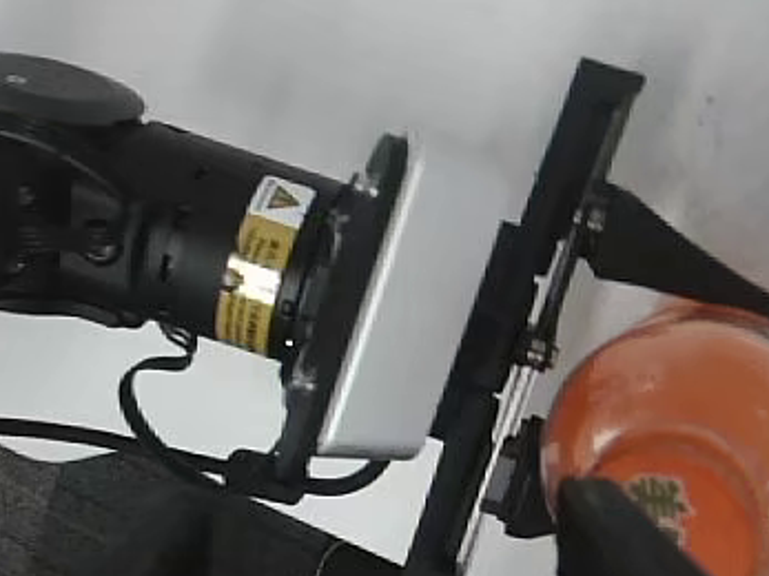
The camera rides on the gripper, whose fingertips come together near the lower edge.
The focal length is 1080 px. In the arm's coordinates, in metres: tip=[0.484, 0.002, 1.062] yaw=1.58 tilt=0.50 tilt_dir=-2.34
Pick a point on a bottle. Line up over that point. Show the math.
Bottle: pixel (688, 453)
Spot straight below the gripper: (562, 417)
Offset right in the picture ≈ 0.027 m
Offset up in the picture ≈ 0.001 m
Picture right, in the arm's axes = (cos(yaw), sin(yaw)) = (cos(1.58), sin(1.58)) = (-0.009, 1.000)
Picture up, in the arm's axes = (-sin(yaw), cos(yaw)) = (-1.000, -0.009)
Move = offset right * picture right + offset up * picture up = 0.027 * (-0.009, 1.000) + 0.001 * (-1.000, -0.009) = (-0.001, 0.027) m
Target = tip + move = (0.484, 0.002) + (-0.001, 0.027) = (0.483, 0.029) m
Length of the move = sqrt((-0.001)^2 + 0.027^2) = 0.027 m
Lined up already (within 0.02 m)? 0.027 >= 0.02, so no
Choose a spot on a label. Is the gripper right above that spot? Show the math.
Label: pixel (280, 207)
Spot straight below the gripper: (562, 417)
Offset right in the picture ≈ -0.093 m
Offset up in the picture ≈ 0.045 m
Picture right, in the arm's axes = (cos(yaw), sin(yaw)) = (cos(1.58), sin(1.58)) = (-0.009, 1.000)
Picture up, in the arm's axes = (-sin(yaw), cos(yaw)) = (-1.000, -0.009)
Move = offset right * picture right + offset up * picture up = -0.093 * (-0.009, 1.000) + 0.045 * (-1.000, -0.009) = (-0.044, -0.093) m
Target = tip + move = (0.484, 0.002) + (-0.044, -0.093) = (0.440, -0.091) m
Length of the move = sqrt((-0.044)^2 + (-0.093)^2) = 0.103 m
Lined up (within 0.02 m)? 0.103 >= 0.02, so no
